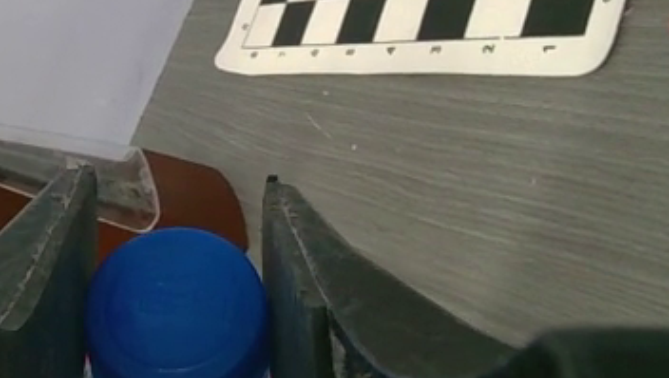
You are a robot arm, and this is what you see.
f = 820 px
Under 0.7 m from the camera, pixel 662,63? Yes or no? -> Yes.
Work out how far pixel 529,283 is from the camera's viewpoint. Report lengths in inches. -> 15.0
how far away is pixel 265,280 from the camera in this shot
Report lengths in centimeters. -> 14.2
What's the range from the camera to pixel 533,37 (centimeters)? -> 42.7
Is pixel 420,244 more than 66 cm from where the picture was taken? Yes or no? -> No.
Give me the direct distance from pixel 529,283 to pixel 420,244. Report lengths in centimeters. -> 6.7
